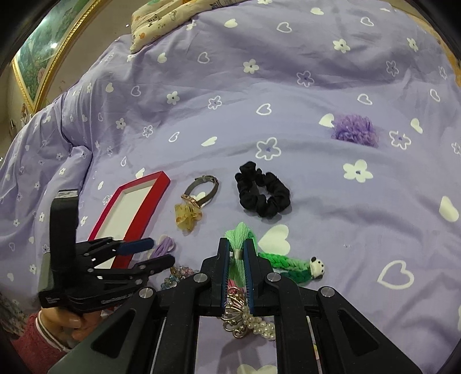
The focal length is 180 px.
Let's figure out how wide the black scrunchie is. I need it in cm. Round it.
The physical width of the black scrunchie comes out to 5 cm.
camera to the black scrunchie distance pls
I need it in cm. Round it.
The camera is separated from the black scrunchie by 21 cm.
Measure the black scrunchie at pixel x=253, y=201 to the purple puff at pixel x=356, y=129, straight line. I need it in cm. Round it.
The black scrunchie at pixel x=253, y=201 and the purple puff at pixel x=356, y=129 sit about 19 cm from each other.
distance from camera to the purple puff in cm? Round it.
By my estimate, the purple puff is 20 cm from the camera.
